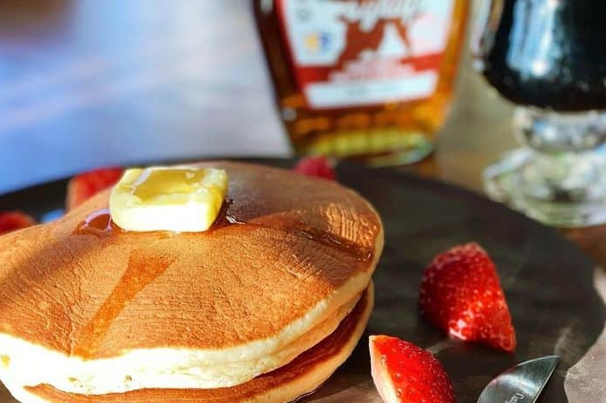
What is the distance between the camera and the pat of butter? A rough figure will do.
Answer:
433 millimeters
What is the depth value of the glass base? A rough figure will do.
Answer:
555 millimeters
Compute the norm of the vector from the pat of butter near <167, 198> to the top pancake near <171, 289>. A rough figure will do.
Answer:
36 millimeters
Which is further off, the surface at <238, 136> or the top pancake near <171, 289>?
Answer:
the surface at <238, 136>
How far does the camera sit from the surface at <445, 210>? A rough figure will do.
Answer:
523 millimeters
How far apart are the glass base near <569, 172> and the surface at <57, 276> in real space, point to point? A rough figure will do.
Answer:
217 millimeters
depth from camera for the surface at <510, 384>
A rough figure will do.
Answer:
414 millimeters
